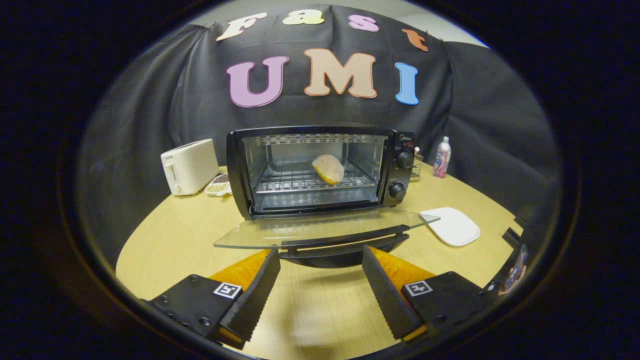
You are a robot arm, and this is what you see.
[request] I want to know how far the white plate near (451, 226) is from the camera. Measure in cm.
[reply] roughly 26.1 centimetres
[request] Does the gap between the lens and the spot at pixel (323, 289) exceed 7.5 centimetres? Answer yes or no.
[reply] yes
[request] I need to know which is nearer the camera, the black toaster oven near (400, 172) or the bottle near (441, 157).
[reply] the black toaster oven
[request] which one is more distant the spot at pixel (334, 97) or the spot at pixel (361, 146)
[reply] the spot at pixel (334, 97)
